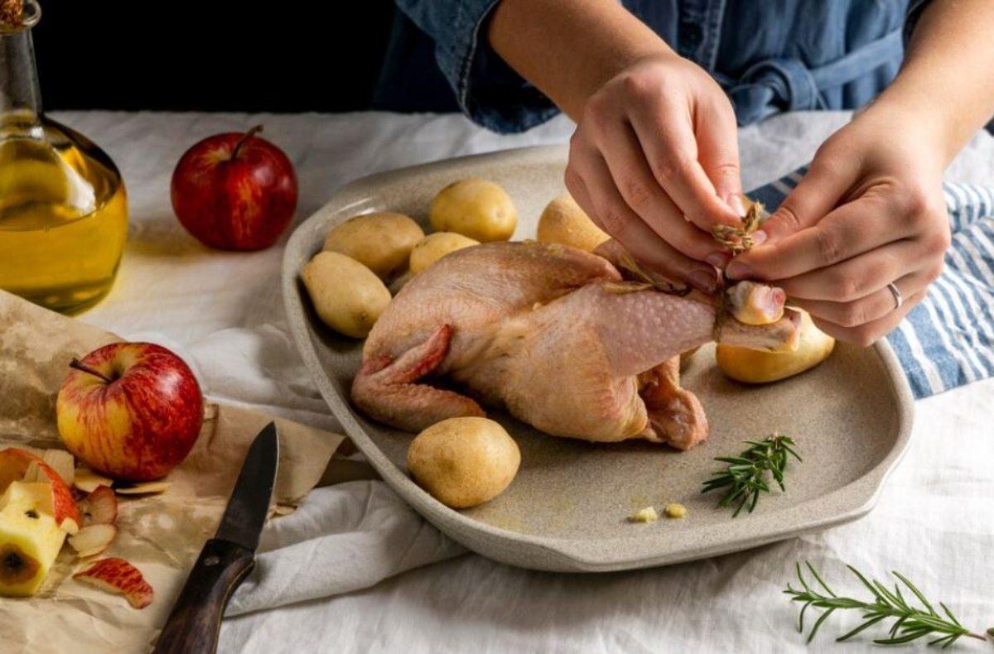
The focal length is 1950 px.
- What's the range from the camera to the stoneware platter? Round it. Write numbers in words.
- forty-two inches
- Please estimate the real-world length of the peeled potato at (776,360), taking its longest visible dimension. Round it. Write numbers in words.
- three inches
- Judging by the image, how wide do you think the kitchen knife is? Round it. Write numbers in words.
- one inch
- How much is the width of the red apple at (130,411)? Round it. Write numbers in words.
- three inches
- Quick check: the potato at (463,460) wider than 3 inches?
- no
